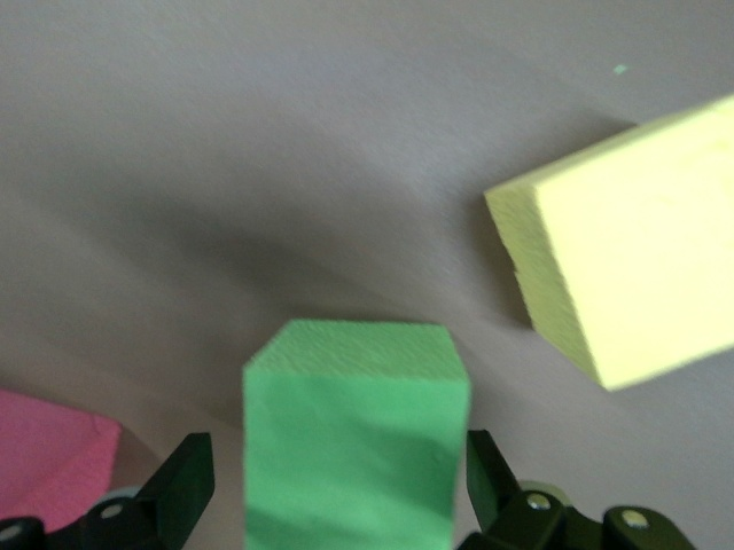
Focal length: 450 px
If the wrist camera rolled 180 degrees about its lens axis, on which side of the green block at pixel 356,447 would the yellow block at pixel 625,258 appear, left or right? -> left
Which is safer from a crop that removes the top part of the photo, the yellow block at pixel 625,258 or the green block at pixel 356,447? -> the green block
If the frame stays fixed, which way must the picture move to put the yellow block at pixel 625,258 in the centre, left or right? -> left
